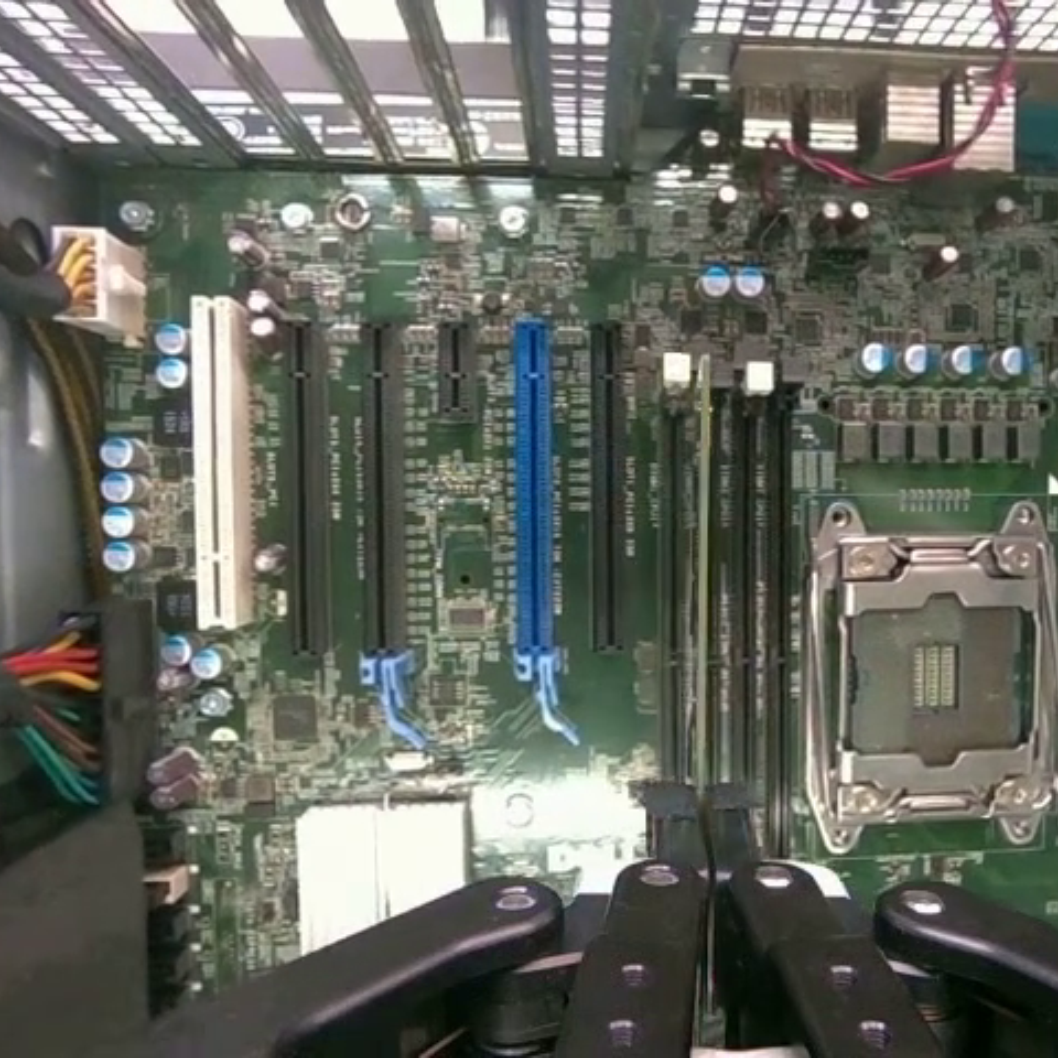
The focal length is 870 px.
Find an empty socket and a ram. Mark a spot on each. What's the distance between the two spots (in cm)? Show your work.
Empty socket: pixel (929, 664), depth ≈ 25.4 cm
Ram: pixel (706, 574), depth ≈ 24.5 cm
Offset in the image plane ≈ 7.1 cm
Depth offset = 25.4 - 24.5 = 0.9 cm
Total distance = sqrt(offset in the image plane^2 + depth offset^2) = sqrt(7.1^2 + 0.9^2) = 7.2 cm
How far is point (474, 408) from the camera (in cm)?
23.8
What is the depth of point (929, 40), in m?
0.21
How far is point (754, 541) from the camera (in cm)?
24.9
